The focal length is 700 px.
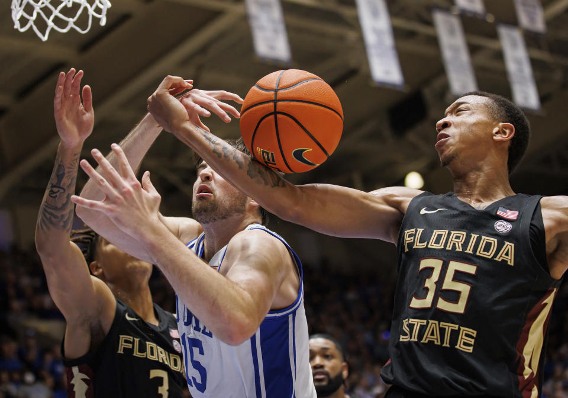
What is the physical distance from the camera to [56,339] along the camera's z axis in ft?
41.6

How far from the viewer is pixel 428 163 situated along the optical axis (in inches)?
779

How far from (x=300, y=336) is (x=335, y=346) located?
8.29ft

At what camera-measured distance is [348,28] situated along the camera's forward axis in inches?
537

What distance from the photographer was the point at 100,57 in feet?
40.7

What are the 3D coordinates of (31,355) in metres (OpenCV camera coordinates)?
(-3.79, 2.35, 10.44)

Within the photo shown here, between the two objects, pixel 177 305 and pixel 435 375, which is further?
pixel 177 305

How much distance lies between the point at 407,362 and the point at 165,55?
10.2 meters

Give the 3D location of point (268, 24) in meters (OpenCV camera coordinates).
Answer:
(-0.23, -2.59, 10.34)

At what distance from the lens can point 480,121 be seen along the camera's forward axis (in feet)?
10.8

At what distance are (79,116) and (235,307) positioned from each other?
1.52m

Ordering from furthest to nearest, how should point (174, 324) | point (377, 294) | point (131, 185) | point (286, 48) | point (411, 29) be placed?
point (377, 294) → point (411, 29) → point (286, 48) → point (174, 324) → point (131, 185)

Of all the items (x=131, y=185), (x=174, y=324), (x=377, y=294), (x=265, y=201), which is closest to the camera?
(x=131, y=185)

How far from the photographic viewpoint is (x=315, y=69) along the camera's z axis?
15375mm

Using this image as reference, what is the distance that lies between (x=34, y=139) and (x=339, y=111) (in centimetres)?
1182

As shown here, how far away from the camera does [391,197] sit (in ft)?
11.0

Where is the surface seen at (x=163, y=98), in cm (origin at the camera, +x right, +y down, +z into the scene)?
(-55, -46, 315)

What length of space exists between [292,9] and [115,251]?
9.65 meters

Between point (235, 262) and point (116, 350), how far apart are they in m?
1.32

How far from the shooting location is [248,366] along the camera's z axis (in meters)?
3.11

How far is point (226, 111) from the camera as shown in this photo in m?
3.37

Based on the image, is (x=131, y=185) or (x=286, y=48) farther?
(x=286, y=48)

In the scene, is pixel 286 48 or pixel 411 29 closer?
pixel 286 48
